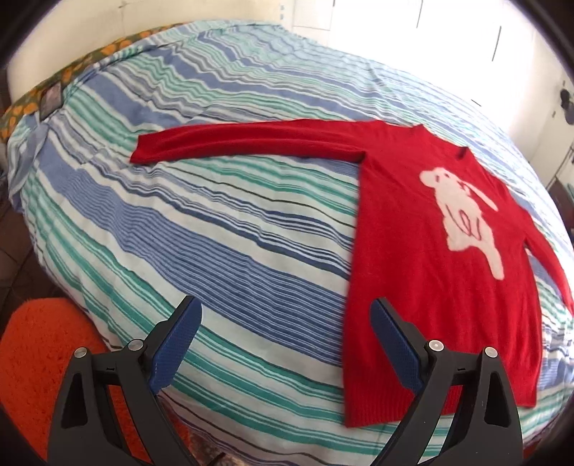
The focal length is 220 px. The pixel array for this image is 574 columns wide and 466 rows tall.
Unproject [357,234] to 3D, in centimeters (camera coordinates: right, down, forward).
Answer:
(6.5, -0.2, 19.0)

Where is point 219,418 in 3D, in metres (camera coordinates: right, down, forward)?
(-0.040, 0.112, 0.096)

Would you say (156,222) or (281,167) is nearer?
(156,222)

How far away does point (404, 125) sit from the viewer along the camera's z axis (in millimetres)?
383

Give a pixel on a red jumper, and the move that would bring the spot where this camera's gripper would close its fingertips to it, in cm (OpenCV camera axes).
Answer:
(423, 251), offset (13.5, -2.0, 5.3)

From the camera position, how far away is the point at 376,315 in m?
0.10

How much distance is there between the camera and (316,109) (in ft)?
1.20

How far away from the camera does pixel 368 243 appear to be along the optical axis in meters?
0.18

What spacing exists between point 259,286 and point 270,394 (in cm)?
7.7

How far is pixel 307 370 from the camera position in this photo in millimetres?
122

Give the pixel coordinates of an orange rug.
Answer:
[43,358]

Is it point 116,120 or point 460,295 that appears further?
point 116,120

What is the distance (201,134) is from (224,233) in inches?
6.71

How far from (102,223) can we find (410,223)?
0.32 m

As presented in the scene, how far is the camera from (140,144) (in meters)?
0.25

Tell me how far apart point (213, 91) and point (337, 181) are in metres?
0.39

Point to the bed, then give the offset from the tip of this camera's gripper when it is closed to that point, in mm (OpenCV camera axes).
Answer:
(215, 229), offset (-59, -40, 52)

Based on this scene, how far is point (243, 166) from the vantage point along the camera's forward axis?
0.24 meters

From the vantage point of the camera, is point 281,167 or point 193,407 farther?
point 281,167

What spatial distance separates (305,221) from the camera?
0.647 feet
